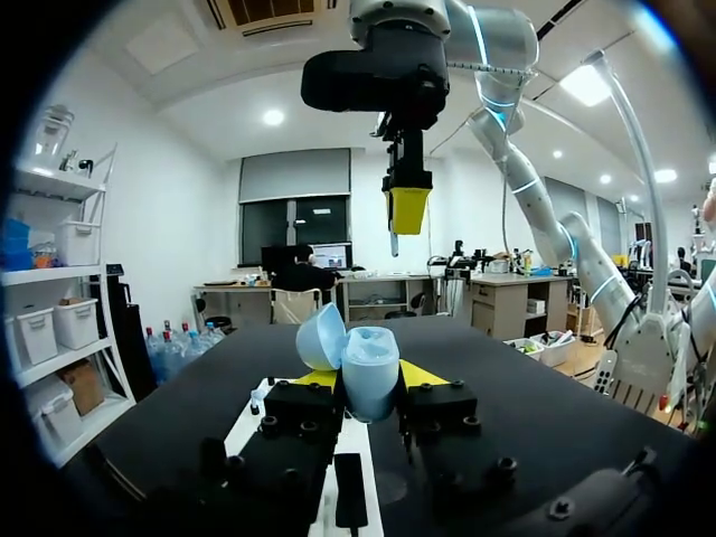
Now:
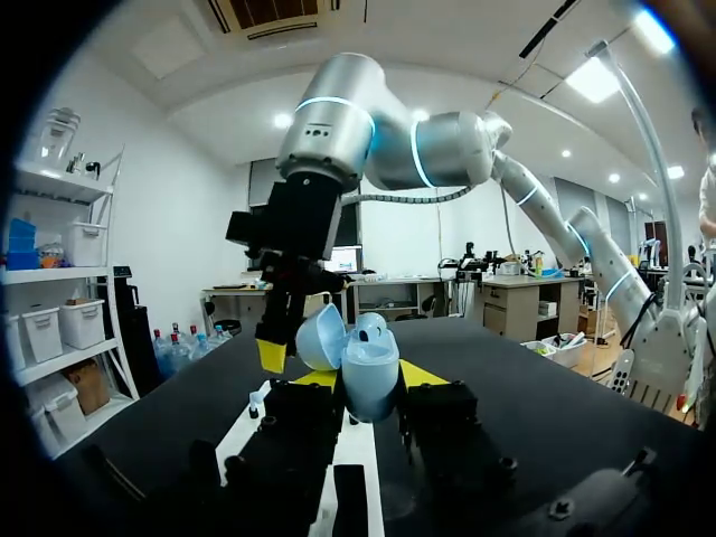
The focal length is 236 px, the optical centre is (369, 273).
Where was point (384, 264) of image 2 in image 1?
[373, 261]
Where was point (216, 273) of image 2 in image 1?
[206, 270]
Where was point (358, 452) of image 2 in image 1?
[357, 444]
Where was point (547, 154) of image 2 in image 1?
[539, 154]
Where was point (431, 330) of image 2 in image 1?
[423, 329]
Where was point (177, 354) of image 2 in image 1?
[169, 351]
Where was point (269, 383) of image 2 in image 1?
[267, 381]
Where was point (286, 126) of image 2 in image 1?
[278, 124]
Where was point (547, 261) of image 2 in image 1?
[536, 259]
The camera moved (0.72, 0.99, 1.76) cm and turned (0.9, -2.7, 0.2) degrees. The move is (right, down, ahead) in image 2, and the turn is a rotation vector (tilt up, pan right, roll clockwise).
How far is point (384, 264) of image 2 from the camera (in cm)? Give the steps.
Match in image 1: (373, 261)
Lens distortion: small
Without the rotation = (373, 261) rotated by (-0.9, 2.7, -0.2) degrees = (384, 265)
Shift in y = 265 - 264 = 1 px, too small to triangulate
Estimated depth ~ 289.6 cm
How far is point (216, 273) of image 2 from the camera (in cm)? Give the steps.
Match in image 1: (206, 270)
Lens distortion: too large to triangulate
Estimated depth ~ 246.2 cm
